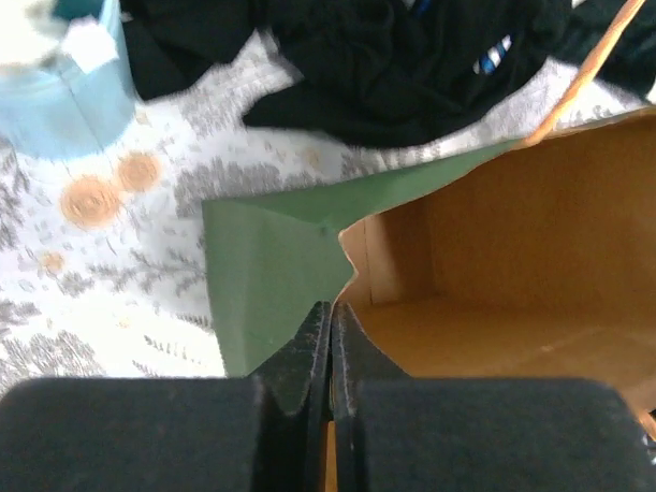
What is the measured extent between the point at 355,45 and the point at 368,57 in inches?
0.54

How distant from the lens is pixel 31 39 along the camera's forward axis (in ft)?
0.568

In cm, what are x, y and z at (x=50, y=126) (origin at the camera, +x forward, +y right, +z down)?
(26.4, -15.7, -6.8)

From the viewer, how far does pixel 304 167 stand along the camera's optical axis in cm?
40.6

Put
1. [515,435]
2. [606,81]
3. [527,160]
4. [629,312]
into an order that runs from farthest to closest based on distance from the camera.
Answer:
[606,81] → [527,160] → [629,312] → [515,435]

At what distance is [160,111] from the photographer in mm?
368

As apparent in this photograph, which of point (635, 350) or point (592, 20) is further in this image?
point (592, 20)

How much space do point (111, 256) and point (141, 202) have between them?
4.7 centimetres

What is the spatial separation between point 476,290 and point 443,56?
0.602ft

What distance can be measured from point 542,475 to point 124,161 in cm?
37.9

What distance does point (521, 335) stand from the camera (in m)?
0.247

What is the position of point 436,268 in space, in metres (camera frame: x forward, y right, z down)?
(0.395, 0.093, 0.019)

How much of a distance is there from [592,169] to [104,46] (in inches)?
8.94

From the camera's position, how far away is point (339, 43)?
1.203 feet

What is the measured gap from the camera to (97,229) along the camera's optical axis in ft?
1.151

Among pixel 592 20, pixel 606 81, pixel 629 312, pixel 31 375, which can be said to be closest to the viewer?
pixel 629 312

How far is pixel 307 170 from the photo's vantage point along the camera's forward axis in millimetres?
406

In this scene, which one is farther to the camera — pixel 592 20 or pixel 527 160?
pixel 592 20

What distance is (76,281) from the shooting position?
345 millimetres

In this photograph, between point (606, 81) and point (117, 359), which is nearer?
point (117, 359)

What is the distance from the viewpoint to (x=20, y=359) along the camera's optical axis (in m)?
0.332

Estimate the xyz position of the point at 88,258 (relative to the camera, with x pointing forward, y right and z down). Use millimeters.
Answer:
(348, -179, 9)

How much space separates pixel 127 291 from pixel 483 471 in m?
0.366
